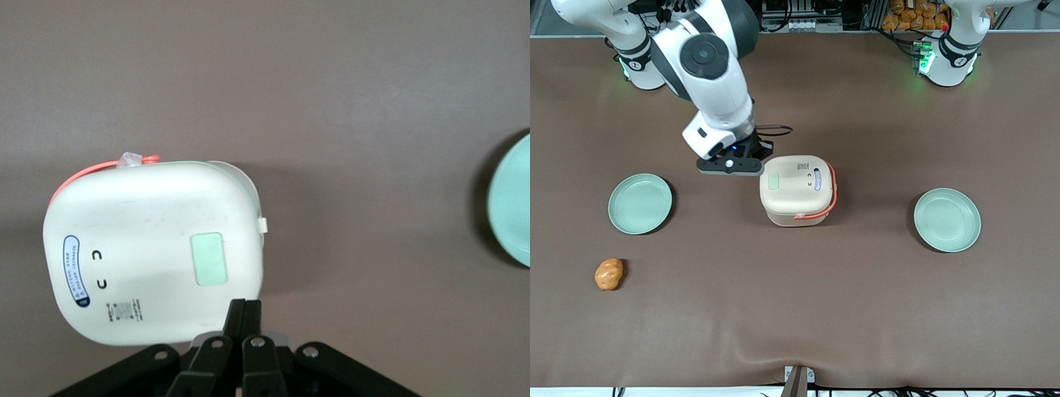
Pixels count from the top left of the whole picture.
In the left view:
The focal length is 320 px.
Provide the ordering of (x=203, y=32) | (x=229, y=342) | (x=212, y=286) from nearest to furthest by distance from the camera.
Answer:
(x=229, y=342)
(x=212, y=286)
(x=203, y=32)

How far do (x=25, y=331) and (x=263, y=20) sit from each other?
56.3 cm

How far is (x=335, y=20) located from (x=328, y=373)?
0.42 metres

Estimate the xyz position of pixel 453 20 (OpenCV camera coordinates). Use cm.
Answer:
(23.3, -22.5, 39.8)

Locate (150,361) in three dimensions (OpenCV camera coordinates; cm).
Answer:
(-3.6, 5.0, 9.7)

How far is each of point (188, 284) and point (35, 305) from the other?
356mm

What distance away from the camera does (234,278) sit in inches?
10.60

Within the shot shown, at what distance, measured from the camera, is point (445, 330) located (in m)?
0.46

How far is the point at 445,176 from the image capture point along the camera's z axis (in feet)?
1.40

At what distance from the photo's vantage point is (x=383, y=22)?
1.315 feet

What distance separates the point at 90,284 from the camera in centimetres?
26.7

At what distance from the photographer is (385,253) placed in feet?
1.45

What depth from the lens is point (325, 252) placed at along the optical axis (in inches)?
17.54

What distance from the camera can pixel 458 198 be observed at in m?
0.43

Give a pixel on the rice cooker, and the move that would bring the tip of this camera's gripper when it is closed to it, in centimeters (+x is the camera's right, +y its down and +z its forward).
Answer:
(153, 248), offset (-8.4, -1.3, 10.5)

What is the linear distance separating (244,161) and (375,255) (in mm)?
223

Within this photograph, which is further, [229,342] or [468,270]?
[468,270]

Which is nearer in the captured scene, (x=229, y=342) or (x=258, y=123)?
(x=229, y=342)
